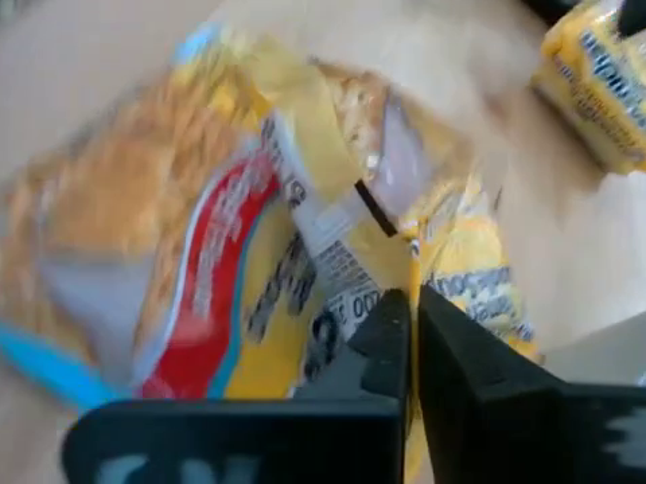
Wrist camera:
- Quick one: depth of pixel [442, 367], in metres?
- It's 0.071 m away.
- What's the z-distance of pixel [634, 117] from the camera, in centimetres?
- The camera is 29.7 cm from pixel [634, 117].
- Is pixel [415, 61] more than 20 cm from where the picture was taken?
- yes
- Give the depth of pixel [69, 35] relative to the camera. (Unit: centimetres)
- It's roughly 17.7 cm from the lens.
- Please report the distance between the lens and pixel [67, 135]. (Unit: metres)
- About 0.159 m from the camera.
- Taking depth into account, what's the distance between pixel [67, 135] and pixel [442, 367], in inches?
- Close to 5.9 in.
